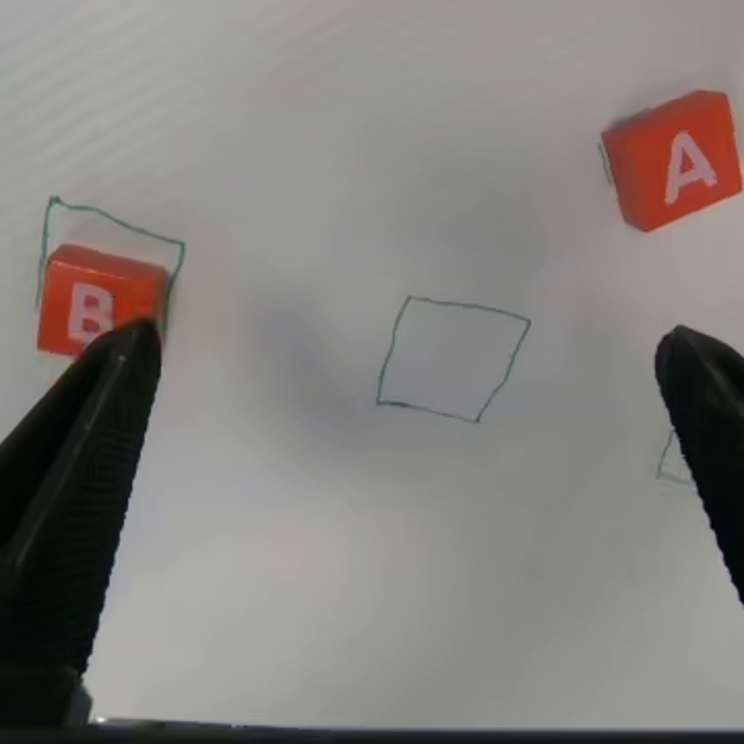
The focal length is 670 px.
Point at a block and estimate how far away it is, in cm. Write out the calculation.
Pixel: (674, 162)
Edges: (656, 108), (695, 209)
Apparent size = sqrt((695 - 656)**2 + (209 - 108)**2) = 108 px
Real size ~ 3.0 cm
Distance from the camera = focal length * real size / apparent size = 670 * 3.0 / 108 = 18.6 cm
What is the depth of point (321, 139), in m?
0.19
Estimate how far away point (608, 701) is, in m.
0.30
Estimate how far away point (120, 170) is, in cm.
18.9
